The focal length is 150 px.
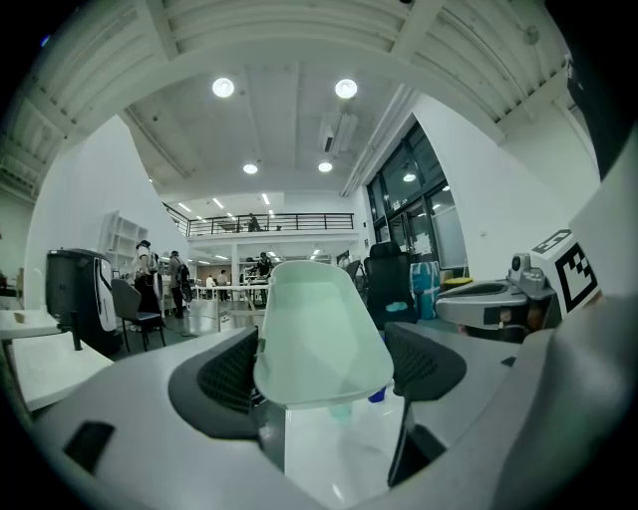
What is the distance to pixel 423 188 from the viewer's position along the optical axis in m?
2.881

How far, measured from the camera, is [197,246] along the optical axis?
4.744m

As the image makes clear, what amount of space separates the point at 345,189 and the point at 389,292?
559.2cm

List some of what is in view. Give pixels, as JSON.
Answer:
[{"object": "blue bottle", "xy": [376, 394]}, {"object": "pale green tray", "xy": [319, 330]}]

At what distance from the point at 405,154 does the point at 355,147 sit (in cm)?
189.7

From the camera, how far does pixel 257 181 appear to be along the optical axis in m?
5.725

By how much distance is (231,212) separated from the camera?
7246 mm

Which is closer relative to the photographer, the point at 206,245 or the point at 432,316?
the point at 432,316

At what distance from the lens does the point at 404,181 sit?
3594 millimetres

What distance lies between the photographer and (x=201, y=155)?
4.057 meters

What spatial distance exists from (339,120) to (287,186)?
11.376ft

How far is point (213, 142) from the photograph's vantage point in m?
3.730

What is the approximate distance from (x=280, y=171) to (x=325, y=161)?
1.955 m

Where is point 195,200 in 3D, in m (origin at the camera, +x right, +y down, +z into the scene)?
(-5.881, -2.565, 5.775)

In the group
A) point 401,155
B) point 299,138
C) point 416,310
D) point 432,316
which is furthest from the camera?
point 299,138

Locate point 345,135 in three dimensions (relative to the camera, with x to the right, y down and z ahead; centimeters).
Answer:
(78.9, -360.4, 384.8)

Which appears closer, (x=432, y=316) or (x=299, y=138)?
(x=432, y=316)

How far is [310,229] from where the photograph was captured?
5.746m
